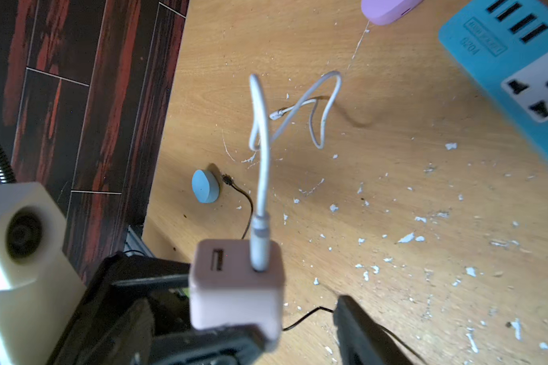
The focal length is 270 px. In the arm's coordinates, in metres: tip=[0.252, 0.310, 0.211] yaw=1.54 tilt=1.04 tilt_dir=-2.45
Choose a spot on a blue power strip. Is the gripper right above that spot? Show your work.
Blue power strip: pixel (544, 73)
Where the gripper would land: (419, 265)
Gap right in the image ≈ 0.092 m
Gap up in the image ≈ 0.117 m
Image right, in the arm's axes = (cos(yaw), sin(yaw)) = (cos(1.54), sin(1.54)) = (0.031, 1.000)
Image up, in the arm's axes = (-sin(yaw), cos(yaw)) = (-1.000, 0.031)
Move = gap right × image right + gap up × image up = 0.092 × (0.031, 1.000) + 0.117 × (-1.000, 0.031) = (-0.114, 0.096) m
Goal = tip + move = (0.252, 0.310) + (-0.114, 0.096) = (0.138, 0.406) m
Length of the move = √((-0.114)² + 0.096²) = 0.149 m
Lined up (within 0.02 m)? 0.149 ≥ 0.02, so no
